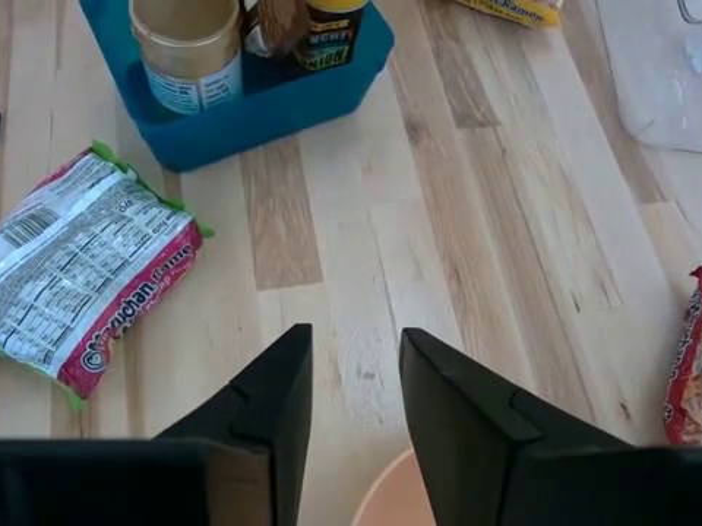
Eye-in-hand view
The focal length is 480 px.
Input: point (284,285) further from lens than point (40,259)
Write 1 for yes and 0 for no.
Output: 1
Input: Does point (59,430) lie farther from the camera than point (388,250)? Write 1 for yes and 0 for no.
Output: 0
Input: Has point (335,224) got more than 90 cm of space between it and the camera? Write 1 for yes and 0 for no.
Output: 0
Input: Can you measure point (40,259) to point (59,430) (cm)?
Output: Roughly 10.2 cm
